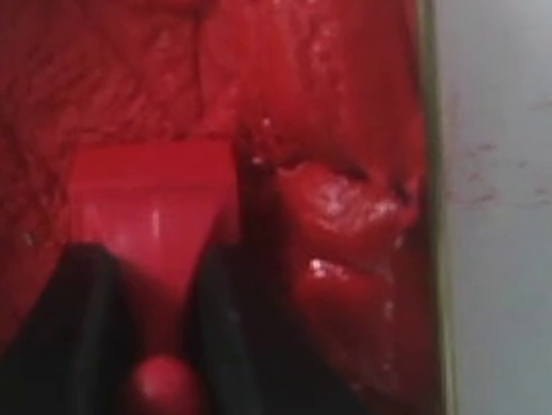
<question>Does point (233, 401) or the red stamp seen at (151, 198) sit farther from the camera? Answer in a sentence.</question>
<answer>The more distant is the red stamp seen at (151, 198).</answer>
<question>Find the depth of point (174, 206). I need it in metres. Answer in a sentence.</question>
<answer>Point (174, 206) sits about 0.112 m away.</answer>
<question>Please tell me the depth of point (184, 123) as seen from the camera. I need it in metres. Answer in a sentence.</question>
<answer>It's about 0.121 m away.</answer>
<question>Please tell me the depth of point (104, 377) as seen from the camera. I need it in metres. Tell me briefly.</question>
<answer>0.093 m from the camera.</answer>
